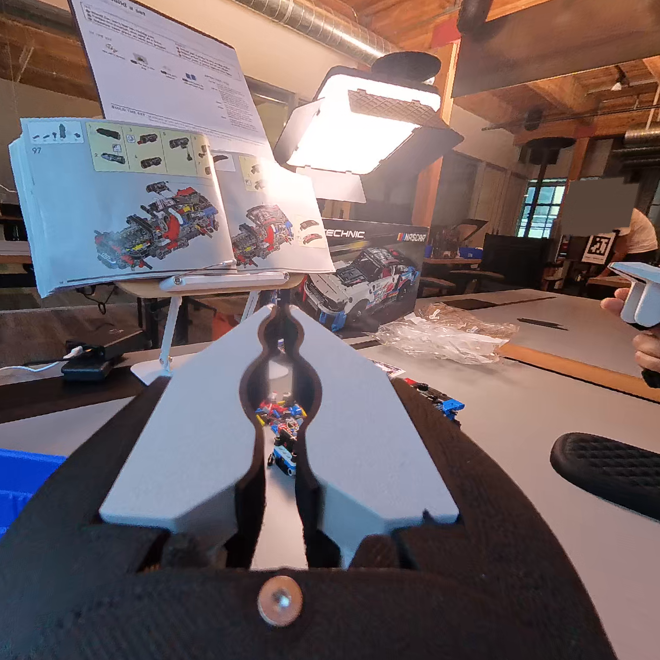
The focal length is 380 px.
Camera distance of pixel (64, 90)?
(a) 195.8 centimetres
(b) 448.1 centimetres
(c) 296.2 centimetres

c

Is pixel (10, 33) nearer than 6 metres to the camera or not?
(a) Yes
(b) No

a

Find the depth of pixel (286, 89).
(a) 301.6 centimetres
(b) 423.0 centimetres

b

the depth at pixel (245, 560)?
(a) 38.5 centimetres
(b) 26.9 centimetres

b

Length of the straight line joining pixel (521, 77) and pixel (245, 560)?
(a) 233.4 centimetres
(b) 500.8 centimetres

b

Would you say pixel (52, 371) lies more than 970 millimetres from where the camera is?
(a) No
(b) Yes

a

